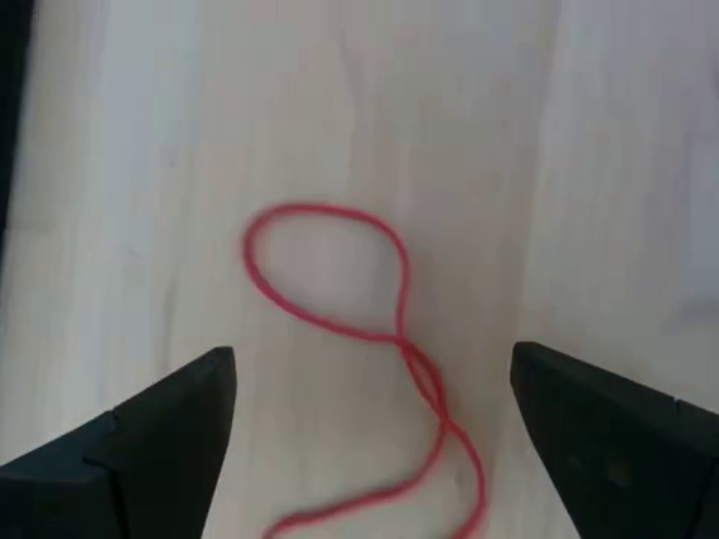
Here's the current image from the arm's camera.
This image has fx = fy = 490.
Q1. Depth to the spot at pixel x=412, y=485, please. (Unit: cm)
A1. 12.2 cm

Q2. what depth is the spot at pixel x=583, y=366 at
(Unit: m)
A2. 0.093 m

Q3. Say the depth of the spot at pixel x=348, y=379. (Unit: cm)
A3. 12.5 cm

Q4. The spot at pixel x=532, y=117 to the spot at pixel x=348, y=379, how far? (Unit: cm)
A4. 7.9 cm

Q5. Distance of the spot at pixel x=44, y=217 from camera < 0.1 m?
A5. no

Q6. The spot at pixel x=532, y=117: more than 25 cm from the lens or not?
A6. no

